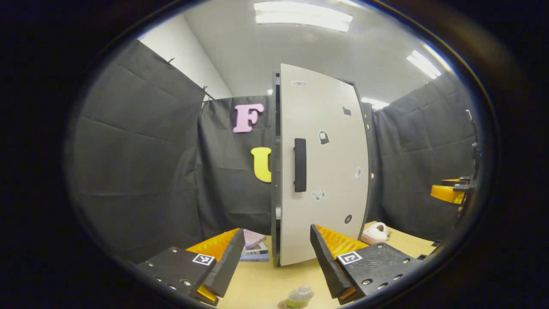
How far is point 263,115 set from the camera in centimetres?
126.5

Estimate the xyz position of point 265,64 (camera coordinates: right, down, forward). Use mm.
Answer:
(-177, -1943, 2033)

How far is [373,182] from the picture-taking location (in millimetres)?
1024

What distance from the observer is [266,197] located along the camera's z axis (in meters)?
1.011

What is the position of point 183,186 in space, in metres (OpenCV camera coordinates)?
(-0.709, 0.279, 0.874)

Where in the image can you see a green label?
(297,304)

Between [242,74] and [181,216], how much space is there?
289.1 cm

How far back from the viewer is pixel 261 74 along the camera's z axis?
2.347 m

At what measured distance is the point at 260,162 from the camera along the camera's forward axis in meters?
1.107

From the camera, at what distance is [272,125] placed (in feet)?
1.633

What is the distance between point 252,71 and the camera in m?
2.262

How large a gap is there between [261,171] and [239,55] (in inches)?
91.46

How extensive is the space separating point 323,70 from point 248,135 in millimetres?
2128

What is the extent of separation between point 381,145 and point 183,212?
6.291ft

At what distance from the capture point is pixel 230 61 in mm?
1886

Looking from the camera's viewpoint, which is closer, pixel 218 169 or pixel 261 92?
pixel 218 169

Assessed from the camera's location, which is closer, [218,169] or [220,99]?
[218,169]

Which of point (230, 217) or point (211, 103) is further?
point (211, 103)
